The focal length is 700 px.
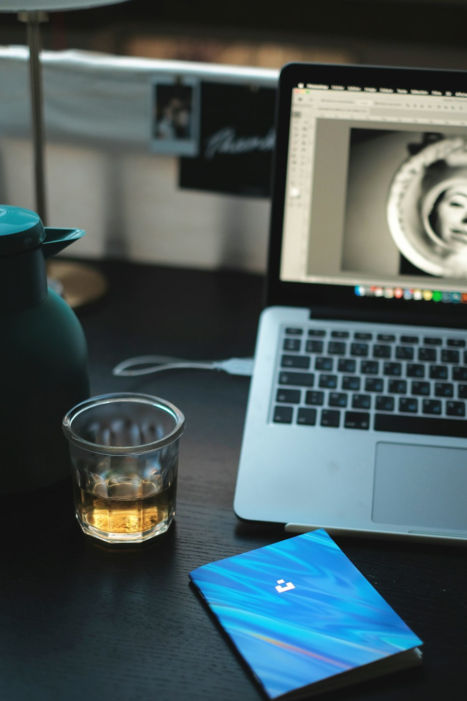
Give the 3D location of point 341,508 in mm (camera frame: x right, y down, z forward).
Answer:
(90, 131, 580)

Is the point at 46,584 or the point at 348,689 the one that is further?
the point at 46,584

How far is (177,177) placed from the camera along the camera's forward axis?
1.04 metres

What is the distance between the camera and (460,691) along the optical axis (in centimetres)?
45

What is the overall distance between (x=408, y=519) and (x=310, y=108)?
41 centimetres

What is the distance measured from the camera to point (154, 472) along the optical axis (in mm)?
554

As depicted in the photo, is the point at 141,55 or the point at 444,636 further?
the point at 141,55

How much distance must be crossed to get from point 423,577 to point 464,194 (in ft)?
1.31

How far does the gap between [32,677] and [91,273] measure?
679 mm

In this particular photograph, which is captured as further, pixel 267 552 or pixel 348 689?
pixel 267 552

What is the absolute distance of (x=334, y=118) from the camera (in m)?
0.70

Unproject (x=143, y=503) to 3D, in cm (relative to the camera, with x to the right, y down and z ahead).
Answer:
(-7, 12, 55)

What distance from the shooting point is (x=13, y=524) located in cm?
58

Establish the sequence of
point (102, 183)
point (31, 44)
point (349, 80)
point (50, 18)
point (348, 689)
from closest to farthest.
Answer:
1. point (348, 689)
2. point (349, 80)
3. point (31, 44)
4. point (102, 183)
5. point (50, 18)

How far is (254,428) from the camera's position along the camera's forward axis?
64 centimetres

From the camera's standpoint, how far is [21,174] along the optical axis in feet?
3.55

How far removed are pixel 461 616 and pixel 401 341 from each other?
0.30 meters

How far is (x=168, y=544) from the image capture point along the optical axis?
22.4 inches

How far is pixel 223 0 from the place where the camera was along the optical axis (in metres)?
2.47

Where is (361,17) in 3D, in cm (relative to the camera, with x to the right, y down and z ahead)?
(43, -113, 238)

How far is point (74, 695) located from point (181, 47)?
220 cm

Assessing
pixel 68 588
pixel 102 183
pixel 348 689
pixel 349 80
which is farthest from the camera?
pixel 102 183

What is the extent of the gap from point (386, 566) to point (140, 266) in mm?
684
